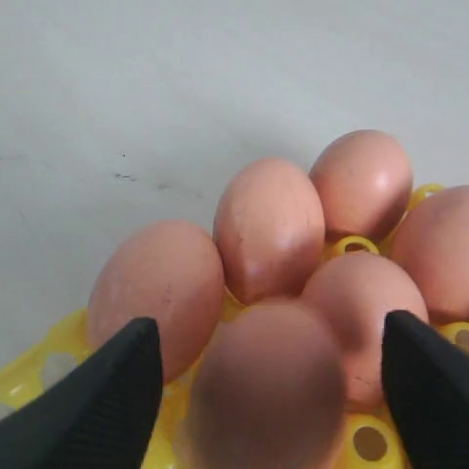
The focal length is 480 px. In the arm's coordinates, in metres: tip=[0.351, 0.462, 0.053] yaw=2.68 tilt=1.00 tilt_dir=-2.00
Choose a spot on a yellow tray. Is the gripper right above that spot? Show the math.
Yellow tray: pixel (370, 447)
Where the gripper would land: (270, 351)
Error right in the image ≈ 0.027 m
Error up in the image ≈ -0.016 m
Image right, in the arm's axes = (cos(yaw), sin(yaw)) = (cos(2.68), sin(2.68)) = (-0.895, 0.445)
Image up, in the arm's axes = (-sin(yaw), cos(yaw)) = (-0.445, -0.895)
Move = error right · image right + error up · image up = 0.027 · (-0.895, 0.445) + (-0.016) · (-0.445, -0.895) = (-0.017, 0.026) m
Target = tip + move = (0.351, 0.462) + (-0.017, 0.026) = (0.334, 0.488) m
Distance to move = √((-0.017)² + 0.026²) = 0.031 m
Lined up (within 0.02 m)? 0.031 ≥ 0.02, so no
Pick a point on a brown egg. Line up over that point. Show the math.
Brown egg: pixel (164, 276)
Where the gripper would land: (270, 351)
Error right in the image ≈ -0.033 m
Error up in the image ≈ 0.031 m
Image right, in the arm's axes = (cos(yaw), sin(yaw)) = (cos(2.68), sin(2.68)) = (-0.895, 0.445)
Image up, in the arm's axes = (-sin(yaw), cos(yaw)) = (-0.445, -0.895)
Move = error right · image right + error up · image up = -0.033 · (-0.895, 0.445) + 0.031 · (-0.445, -0.895) = (0.016, -0.042) m
Target = tip + move = (0.351, 0.462) + (0.016, -0.042) = (0.367, 0.420) m
Distance to move = √(0.016² + (-0.042)²) = 0.045 m
Lined up before the move (within 0.02 m)? 0.045 ≥ 0.02, so no
